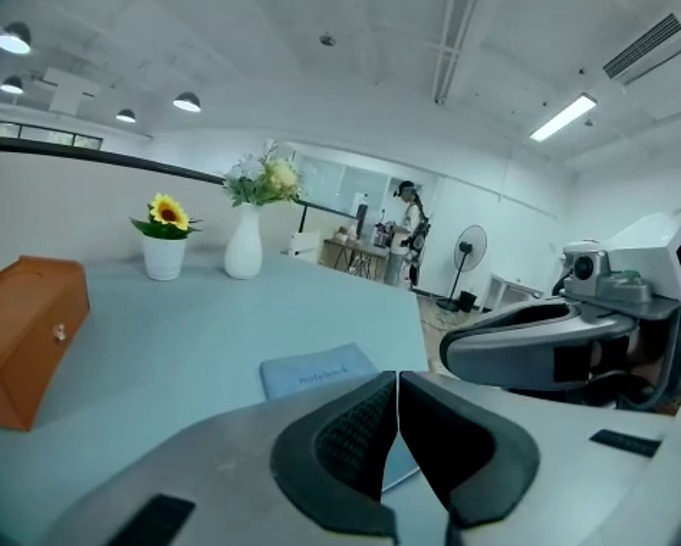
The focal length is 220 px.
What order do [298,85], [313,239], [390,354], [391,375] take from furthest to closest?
[298,85] > [313,239] > [390,354] > [391,375]

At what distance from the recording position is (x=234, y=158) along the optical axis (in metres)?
3.97

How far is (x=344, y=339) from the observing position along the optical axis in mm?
416

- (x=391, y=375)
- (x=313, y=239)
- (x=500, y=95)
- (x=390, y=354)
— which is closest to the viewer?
(x=391, y=375)

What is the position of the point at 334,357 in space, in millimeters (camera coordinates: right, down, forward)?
(-13, 131, 333)

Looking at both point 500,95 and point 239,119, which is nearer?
point 500,95

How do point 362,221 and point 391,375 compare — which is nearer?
point 391,375

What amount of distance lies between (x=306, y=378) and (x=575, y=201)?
476.9cm

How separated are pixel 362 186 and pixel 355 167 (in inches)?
15.14

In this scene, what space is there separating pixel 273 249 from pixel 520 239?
380.1 centimetres

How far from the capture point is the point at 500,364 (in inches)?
3.30

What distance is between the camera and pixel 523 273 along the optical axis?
9.470 feet

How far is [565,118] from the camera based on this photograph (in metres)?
1.25

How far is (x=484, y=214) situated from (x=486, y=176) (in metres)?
0.68

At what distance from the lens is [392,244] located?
7.997 feet

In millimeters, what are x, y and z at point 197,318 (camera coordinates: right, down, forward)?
(-255, 79, 366)

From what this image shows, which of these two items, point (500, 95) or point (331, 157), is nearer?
point (500, 95)

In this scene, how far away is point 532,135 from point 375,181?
2.62 m

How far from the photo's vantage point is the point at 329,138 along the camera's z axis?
11.329 feet

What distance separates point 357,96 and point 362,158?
3.692 ft

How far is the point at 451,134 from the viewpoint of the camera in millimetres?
2907

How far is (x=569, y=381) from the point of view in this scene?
0.201 ft

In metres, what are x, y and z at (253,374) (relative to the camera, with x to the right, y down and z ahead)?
(-0.118, 0.132, 0.275)
